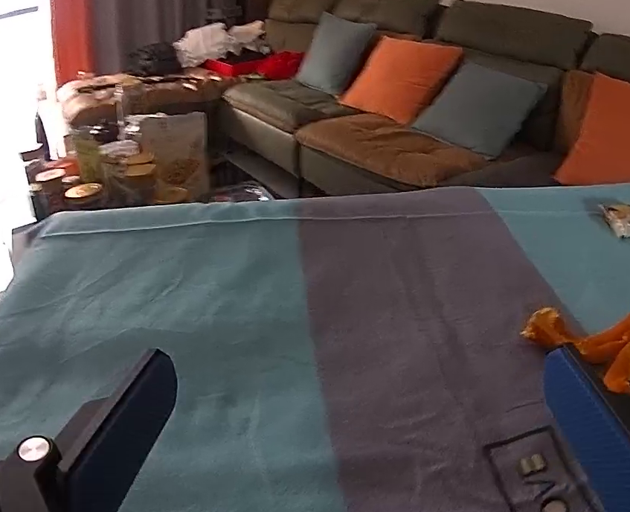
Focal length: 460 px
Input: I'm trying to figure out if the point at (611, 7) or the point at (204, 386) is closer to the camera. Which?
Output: the point at (204, 386)
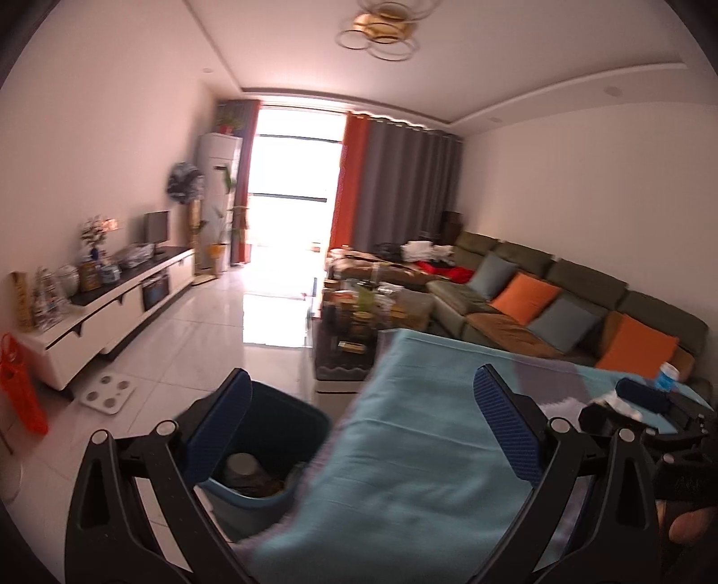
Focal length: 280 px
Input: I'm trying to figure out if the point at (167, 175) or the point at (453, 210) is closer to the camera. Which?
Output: the point at (167, 175)
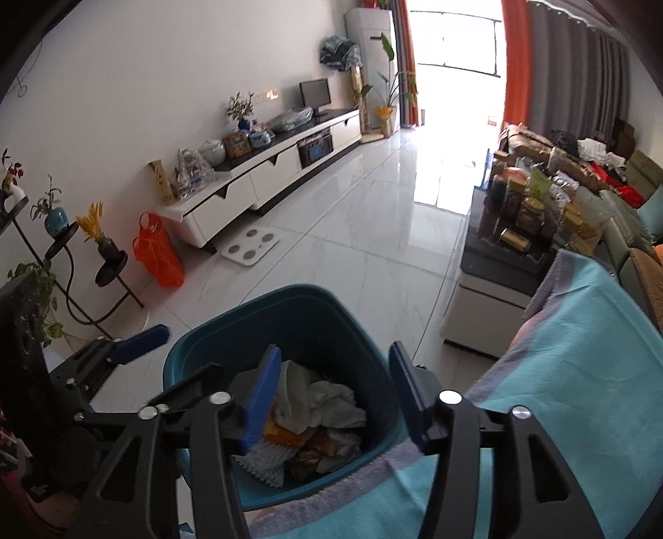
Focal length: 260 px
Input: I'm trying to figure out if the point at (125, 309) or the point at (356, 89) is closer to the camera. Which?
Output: the point at (125, 309)
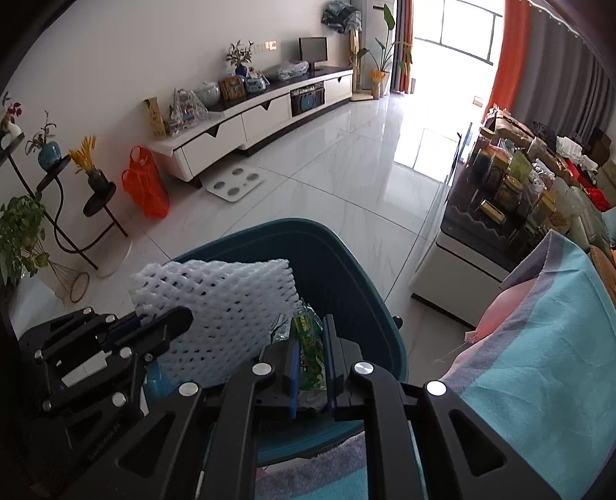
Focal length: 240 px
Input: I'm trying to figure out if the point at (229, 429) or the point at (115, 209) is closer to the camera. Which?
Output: the point at (229, 429)
